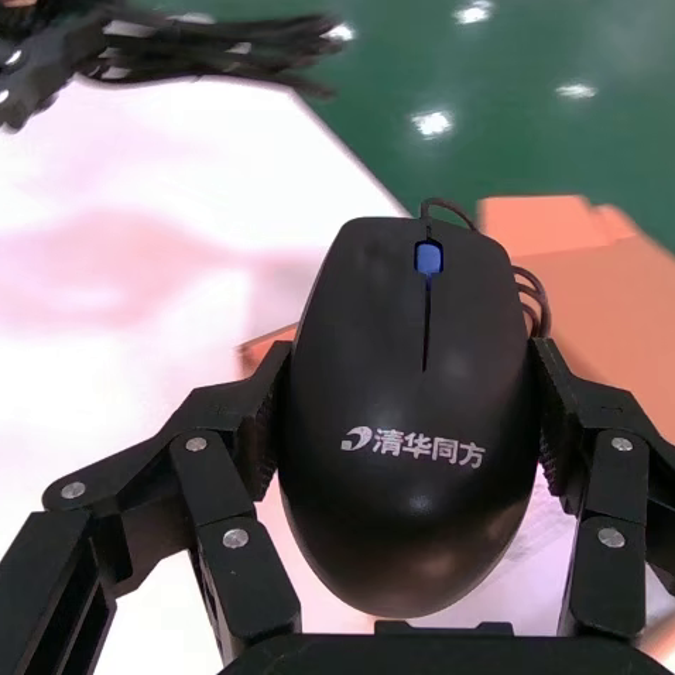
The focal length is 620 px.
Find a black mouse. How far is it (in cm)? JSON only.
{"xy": [411, 427], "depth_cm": 12.2}
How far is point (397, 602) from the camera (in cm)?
12.4
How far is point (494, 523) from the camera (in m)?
0.125
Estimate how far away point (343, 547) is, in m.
0.121
